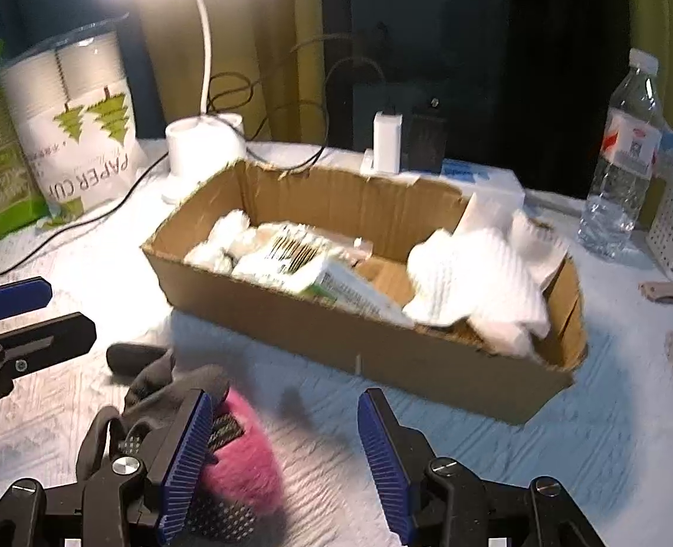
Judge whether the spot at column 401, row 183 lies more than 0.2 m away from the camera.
Yes

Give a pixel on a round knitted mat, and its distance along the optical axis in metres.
Round knitted mat not visible

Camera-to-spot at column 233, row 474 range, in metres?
0.137

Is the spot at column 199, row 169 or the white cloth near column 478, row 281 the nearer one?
white cloth near column 478, row 281

